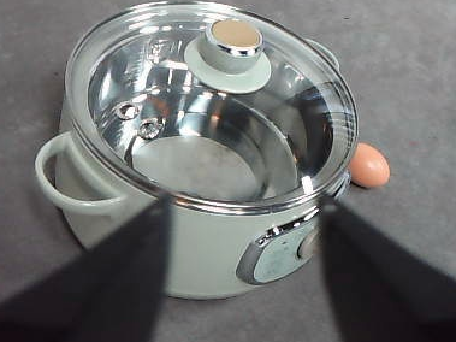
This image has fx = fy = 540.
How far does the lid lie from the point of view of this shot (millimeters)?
546mm.
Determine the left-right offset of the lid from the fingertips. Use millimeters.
31mm left.
